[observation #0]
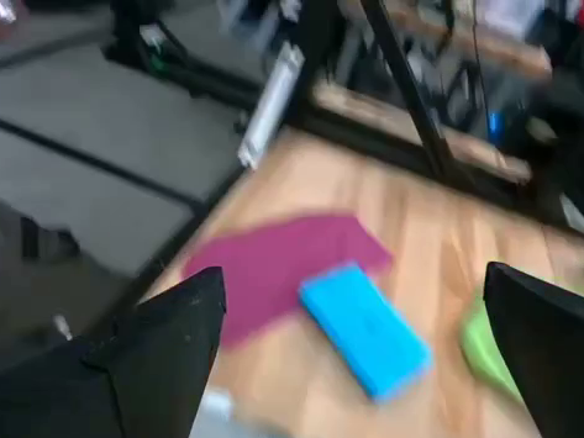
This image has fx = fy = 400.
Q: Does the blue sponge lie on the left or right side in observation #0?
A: right
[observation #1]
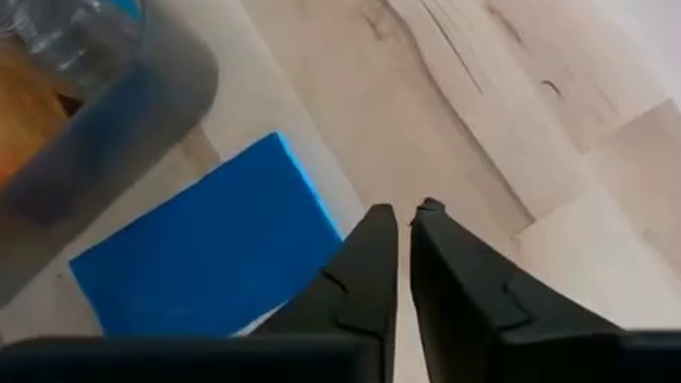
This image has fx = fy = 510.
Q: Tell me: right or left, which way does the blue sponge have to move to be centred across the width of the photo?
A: right
